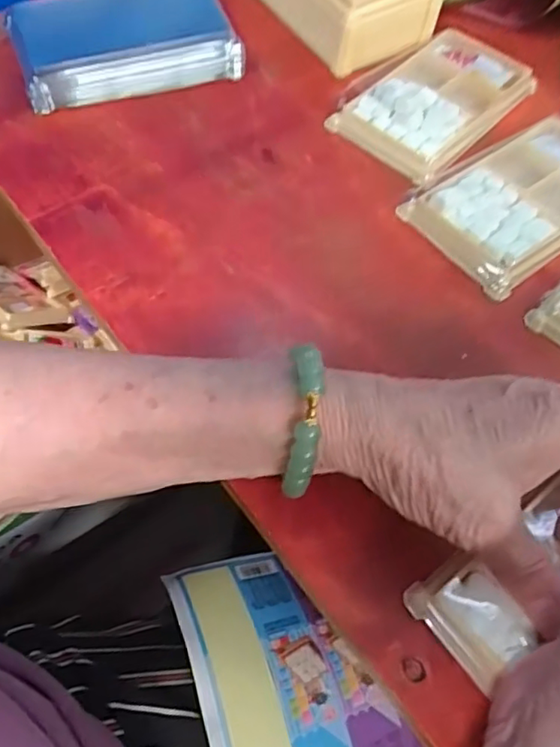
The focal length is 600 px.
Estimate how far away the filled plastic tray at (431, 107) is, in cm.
38.9
